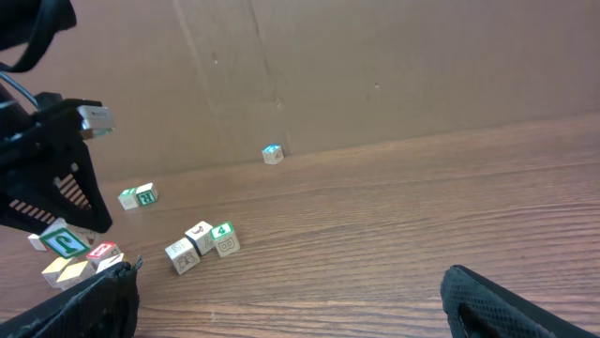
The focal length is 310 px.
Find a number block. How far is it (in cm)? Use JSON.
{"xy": [223, 235], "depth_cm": 39.6}
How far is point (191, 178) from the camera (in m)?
0.666
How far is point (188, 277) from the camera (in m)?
0.382
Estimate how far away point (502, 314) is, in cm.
7.1
